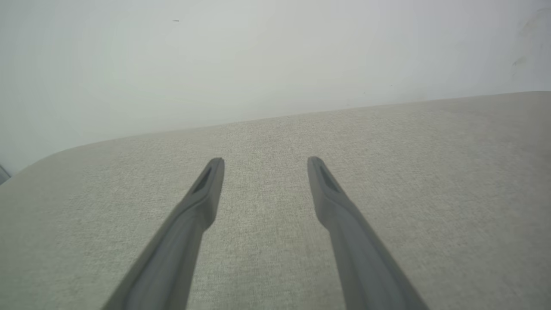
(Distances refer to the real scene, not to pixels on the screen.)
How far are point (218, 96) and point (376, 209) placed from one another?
1.403 ft

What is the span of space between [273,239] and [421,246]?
0.109 metres

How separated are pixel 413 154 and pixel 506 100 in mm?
304

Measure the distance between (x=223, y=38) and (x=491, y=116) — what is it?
49.1 centimetres

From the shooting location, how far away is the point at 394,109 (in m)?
0.361

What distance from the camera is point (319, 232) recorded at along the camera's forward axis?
0.542 feet

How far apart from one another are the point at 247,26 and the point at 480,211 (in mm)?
462

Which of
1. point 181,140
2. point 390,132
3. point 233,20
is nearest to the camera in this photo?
point 390,132

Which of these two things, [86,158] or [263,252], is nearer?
[263,252]

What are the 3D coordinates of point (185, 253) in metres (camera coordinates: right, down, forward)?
(-0.029, 0.034, 0.067)

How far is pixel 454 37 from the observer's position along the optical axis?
0.479 metres

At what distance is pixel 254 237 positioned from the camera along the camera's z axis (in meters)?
0.166

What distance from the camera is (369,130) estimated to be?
29.3 cm

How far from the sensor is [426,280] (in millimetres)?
131

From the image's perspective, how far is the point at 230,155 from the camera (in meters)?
0.267

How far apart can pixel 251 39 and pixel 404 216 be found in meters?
0.426

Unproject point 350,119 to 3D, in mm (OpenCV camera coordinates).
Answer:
(118, -44, 333)

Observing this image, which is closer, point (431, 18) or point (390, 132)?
point (390, 132)

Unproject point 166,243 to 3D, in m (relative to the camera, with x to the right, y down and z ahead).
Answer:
(-0.034, 0.030, 0.064)

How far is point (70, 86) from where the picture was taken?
45.8 cm

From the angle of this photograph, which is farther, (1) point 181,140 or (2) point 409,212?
(1) point 181,140

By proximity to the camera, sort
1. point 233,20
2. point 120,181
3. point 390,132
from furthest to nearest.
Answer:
point 233,20 > point 390,132 > point 120,181

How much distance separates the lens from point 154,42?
0.429m
